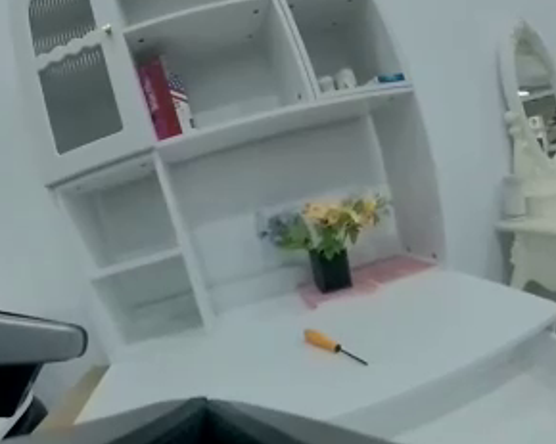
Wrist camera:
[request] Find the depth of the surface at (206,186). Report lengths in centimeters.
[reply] 91.5
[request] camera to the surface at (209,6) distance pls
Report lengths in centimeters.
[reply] 65.8
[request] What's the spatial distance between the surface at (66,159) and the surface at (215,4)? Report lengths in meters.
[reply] 0.546
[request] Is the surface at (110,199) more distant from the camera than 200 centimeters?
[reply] nope
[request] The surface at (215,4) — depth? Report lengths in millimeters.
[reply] 662
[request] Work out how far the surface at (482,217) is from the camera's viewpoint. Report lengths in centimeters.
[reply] 115.8
